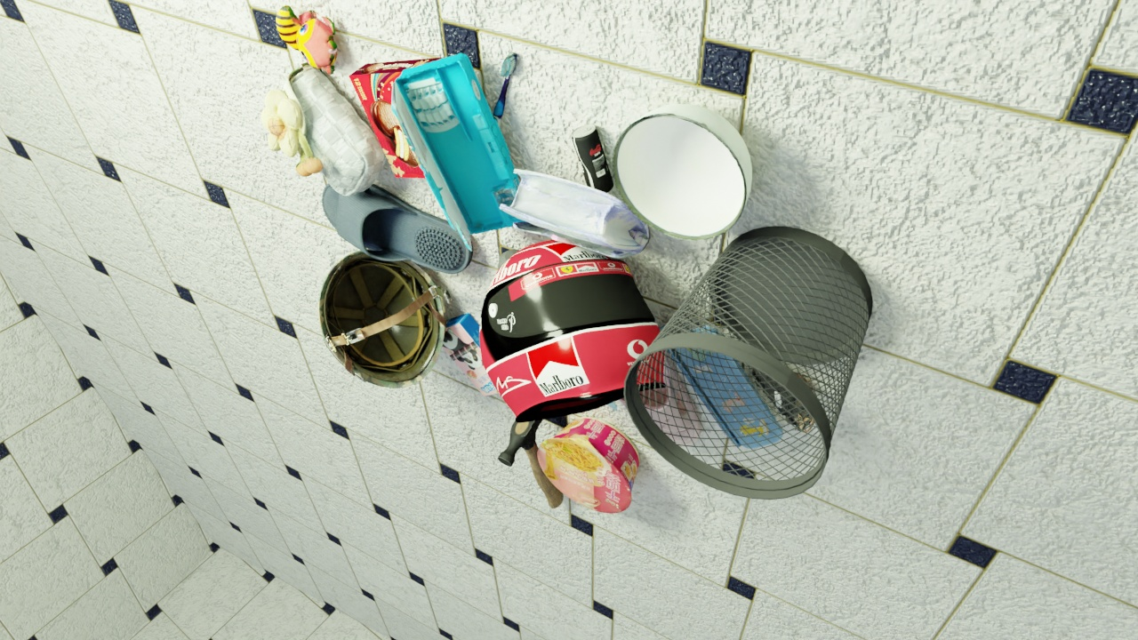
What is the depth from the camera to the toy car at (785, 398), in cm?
104.6
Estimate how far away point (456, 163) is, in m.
0.945
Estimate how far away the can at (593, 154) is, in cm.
97.0
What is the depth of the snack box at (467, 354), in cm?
138.4
